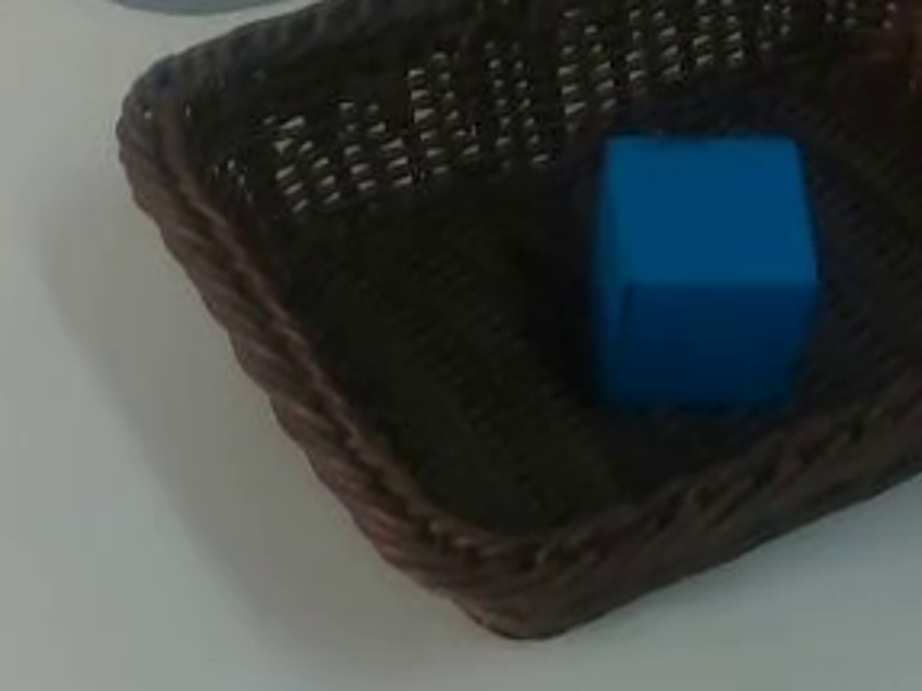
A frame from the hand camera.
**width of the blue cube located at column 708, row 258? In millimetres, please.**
Approximately 56 mm.

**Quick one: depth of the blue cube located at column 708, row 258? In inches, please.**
Approximately 19.3 in.

